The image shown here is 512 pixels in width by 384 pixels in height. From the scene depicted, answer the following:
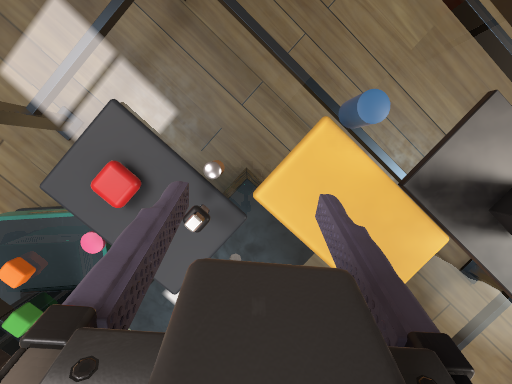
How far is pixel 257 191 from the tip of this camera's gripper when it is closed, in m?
0.196

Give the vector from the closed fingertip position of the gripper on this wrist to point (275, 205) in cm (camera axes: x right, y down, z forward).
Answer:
(2.8, 1.4, 19.8)

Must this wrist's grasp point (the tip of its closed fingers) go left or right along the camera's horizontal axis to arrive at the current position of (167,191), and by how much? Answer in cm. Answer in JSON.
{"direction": "left", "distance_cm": 4.8}

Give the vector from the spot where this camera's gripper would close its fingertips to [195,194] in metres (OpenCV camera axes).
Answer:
(-0.081, -0.002, 0.196)

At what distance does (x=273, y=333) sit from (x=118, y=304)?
2.45 inches

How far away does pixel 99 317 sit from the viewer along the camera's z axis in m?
0.072

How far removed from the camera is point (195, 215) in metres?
0.285

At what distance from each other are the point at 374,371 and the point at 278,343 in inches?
0.47

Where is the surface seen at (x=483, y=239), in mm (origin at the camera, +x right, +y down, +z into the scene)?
(337, 70, 394)

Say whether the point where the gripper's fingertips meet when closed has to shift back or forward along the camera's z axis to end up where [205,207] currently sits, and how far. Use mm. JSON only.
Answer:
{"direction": "forward", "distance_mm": 166}

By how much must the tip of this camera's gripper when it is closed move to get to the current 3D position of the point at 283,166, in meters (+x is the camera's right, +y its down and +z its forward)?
(0.039, -0.039, 0.191)

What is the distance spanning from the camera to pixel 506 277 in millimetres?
405

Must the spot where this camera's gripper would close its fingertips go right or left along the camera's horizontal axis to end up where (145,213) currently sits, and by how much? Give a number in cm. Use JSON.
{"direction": "left", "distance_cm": 5.0}

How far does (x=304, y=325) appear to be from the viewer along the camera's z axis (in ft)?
0.124

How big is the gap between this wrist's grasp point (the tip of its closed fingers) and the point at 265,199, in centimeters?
19.7

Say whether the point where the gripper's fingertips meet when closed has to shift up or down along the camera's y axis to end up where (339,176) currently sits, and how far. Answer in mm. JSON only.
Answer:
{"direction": "up", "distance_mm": 26}

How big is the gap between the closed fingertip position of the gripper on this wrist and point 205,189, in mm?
207

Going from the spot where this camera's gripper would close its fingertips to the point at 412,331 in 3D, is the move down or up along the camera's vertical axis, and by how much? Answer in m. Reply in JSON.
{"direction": "down", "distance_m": 0.035}

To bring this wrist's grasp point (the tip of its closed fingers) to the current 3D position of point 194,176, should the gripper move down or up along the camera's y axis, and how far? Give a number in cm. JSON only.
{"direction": "up", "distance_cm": 2.6}

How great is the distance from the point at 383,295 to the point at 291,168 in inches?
10.94
